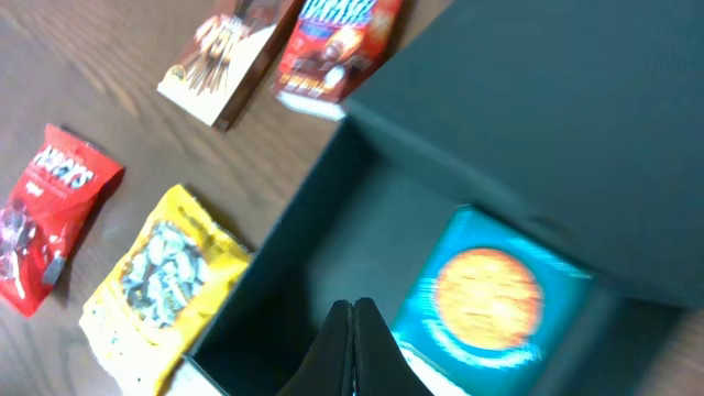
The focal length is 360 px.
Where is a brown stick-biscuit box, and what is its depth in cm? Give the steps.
Position in the image: (209, 83)
Edge pixels: (201, 26), (266, 70)
Span in the image = sqrt((266 - 201)**2 + (70 - 26)**2) = 78 px
Physical span ~ 7.5 cm
Distance from the camera = focal length * physical span / span in the image = 360 * 7.5 / 78 = 34.6 cm
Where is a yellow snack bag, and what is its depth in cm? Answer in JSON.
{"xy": [155, 301], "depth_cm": 29.1}
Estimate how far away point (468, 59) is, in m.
0.23
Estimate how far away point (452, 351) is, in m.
0.20
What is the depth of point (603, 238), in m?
0.17
